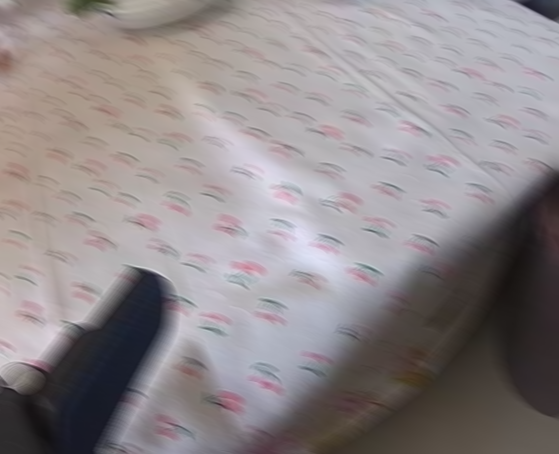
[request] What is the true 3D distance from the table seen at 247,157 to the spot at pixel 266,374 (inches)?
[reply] 6.5 inches
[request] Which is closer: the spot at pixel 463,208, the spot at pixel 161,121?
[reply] the spot at pixel 463,208
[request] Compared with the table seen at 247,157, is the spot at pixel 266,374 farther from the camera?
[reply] no
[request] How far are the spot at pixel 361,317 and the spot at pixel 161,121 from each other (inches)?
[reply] 9.7 inches
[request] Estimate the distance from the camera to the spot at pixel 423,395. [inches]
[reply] 20.3 inches
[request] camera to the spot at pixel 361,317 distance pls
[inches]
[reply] 10.6 inches
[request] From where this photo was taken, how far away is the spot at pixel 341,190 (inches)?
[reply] 12.4 inches
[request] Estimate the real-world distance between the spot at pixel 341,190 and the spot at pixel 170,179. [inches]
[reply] 5.1 inches
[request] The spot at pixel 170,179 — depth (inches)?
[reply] 14.0 inches
